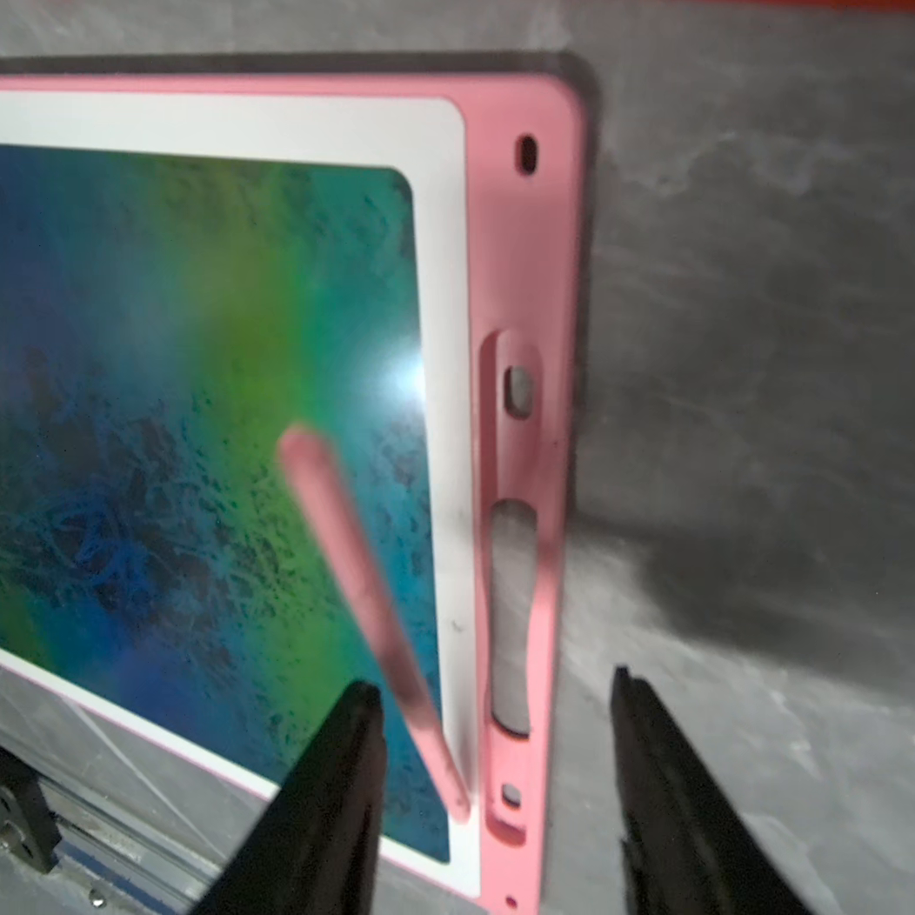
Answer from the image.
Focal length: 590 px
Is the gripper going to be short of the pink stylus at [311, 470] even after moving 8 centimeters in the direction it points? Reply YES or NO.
NO
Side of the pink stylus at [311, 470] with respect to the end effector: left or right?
left
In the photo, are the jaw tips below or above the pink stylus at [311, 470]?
below
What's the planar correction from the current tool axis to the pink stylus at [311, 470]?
3.1 centimeters to the left / 2.1 centimeters up
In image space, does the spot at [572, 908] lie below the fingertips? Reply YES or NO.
YES
